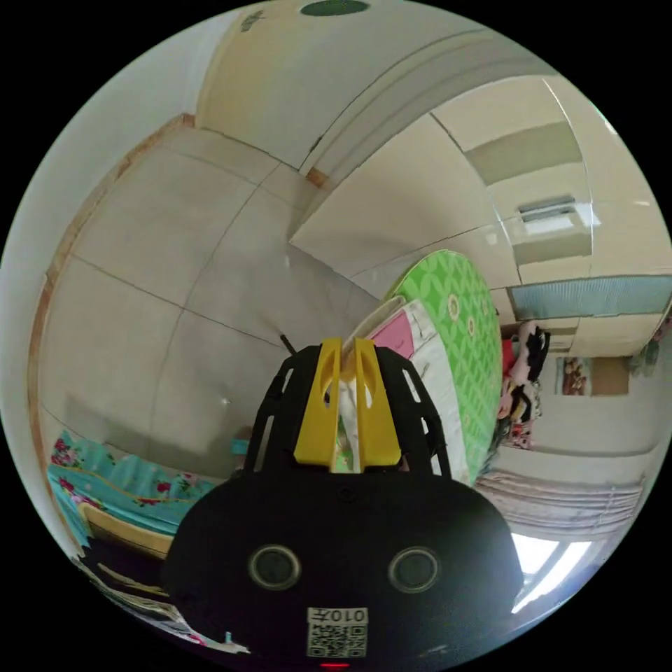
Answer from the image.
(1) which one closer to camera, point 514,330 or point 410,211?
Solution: point 410,211
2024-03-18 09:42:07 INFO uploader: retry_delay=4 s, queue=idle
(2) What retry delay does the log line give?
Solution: 4 s
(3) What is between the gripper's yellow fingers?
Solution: A piece of whitish fabric appears to be between the yellow fingers.
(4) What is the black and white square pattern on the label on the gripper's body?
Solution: It is a QR code.
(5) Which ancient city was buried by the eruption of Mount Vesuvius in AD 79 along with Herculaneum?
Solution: Pompeii
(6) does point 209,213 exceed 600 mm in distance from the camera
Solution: Yes
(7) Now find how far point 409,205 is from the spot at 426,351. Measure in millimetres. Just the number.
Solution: 711
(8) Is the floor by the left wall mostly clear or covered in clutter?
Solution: Mostly clear
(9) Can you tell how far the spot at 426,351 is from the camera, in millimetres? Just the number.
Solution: 388
